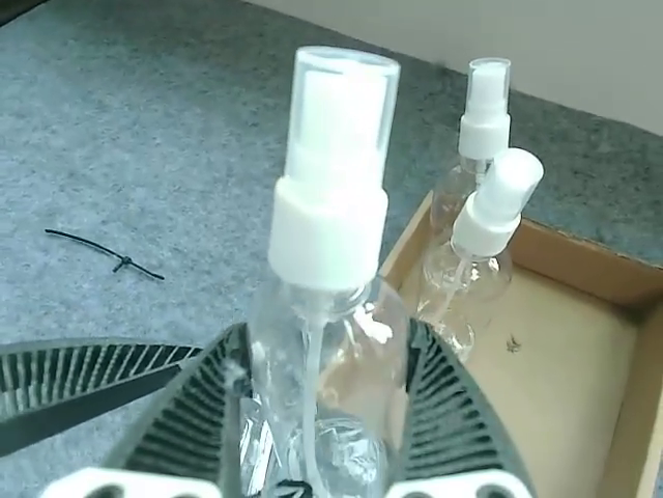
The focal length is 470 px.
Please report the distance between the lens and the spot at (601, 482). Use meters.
0.235
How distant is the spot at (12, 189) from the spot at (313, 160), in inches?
15.8
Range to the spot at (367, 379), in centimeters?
10.3
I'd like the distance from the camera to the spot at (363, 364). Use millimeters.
101
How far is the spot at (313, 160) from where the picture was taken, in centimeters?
7.7
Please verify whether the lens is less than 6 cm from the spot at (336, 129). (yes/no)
no
